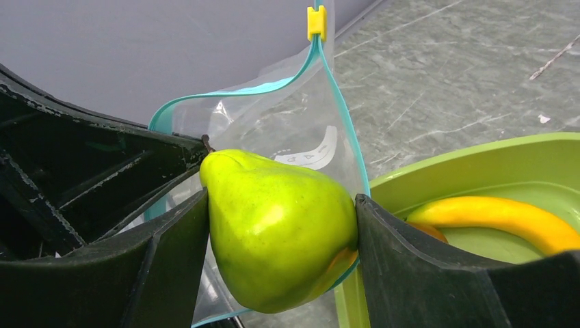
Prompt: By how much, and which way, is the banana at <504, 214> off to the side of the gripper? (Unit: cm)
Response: Maybe 21.0 cm to the right.

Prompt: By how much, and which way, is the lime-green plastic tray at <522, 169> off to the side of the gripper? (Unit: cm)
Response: Maybe 23.8 cm to the right.

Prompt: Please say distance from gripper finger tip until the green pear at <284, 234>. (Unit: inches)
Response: 1.6 in in a straight line.

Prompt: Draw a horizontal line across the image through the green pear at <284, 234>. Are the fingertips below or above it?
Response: In the image, the fingertips are above the green pear at <284, 234>.

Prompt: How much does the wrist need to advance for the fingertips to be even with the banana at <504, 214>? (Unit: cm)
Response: 6.5 cm along the approach axis.

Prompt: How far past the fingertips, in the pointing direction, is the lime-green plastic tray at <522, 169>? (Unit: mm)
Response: It's 107 mm.

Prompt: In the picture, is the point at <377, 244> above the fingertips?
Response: No.

